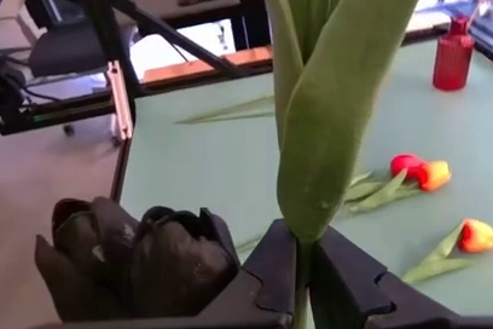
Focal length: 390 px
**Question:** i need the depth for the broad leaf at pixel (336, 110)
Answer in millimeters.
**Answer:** 81 millimeters from the camera.

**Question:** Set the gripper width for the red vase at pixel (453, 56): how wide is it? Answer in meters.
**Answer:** I'd estimate 0.059 meters.

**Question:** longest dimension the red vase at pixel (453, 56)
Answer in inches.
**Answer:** Probably 5.1 inches.

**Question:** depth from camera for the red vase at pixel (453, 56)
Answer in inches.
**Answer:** Roughly 26.9 inches from the viewpoint.

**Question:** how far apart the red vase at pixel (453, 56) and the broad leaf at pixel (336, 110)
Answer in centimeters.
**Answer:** roughly 69.9 centimeters

